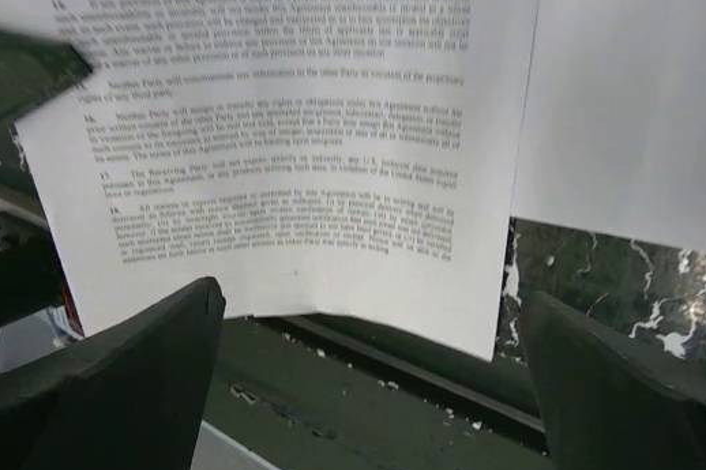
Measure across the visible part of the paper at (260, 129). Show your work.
True size: about 19.8 cm
Edge pixels: (19, 129), (518, 129)
Size in pixels = 518 - 19 = 499 px
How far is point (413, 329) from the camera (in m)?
0.270
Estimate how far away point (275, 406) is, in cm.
35.9
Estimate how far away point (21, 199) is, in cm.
50.1
